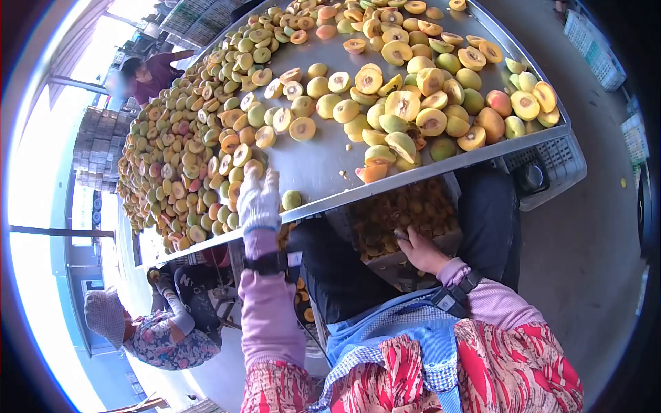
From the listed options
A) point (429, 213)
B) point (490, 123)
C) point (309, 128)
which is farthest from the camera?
point (429, 213)

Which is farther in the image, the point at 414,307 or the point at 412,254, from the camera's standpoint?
the point at 412,254

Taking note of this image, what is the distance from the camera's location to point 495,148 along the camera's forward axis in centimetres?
27.6

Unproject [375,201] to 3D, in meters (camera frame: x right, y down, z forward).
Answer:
(0.128, -0.032, 0.636)

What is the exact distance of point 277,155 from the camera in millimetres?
524

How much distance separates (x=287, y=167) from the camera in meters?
0.506

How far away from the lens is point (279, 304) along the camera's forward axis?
0.292 m

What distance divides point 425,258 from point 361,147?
0.258 meters

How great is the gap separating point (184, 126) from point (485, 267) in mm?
1036

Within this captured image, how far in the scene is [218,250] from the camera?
868 millimetres

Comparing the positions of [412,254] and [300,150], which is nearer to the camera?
[412,254]

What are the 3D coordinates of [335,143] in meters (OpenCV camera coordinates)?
(0.005, -0.155, 0.460)

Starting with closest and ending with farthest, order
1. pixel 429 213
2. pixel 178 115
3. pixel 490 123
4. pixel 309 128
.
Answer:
1. pixel 490 123
2. pixel 309 128
3. pixel 429 213
4. pixel 178 115

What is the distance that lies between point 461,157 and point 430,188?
28.4cm

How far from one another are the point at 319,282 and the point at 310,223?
15.6cm

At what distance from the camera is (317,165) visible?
0.471 meters

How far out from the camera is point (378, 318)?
353mm

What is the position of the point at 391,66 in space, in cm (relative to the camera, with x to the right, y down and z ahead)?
(14.9, -37.1, 43.3)

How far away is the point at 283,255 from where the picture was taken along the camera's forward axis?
341mm

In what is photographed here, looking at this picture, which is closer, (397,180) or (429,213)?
(397,180)

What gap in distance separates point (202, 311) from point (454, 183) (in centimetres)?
107.6

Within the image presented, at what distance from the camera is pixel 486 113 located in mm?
289

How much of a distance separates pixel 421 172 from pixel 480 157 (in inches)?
4.50
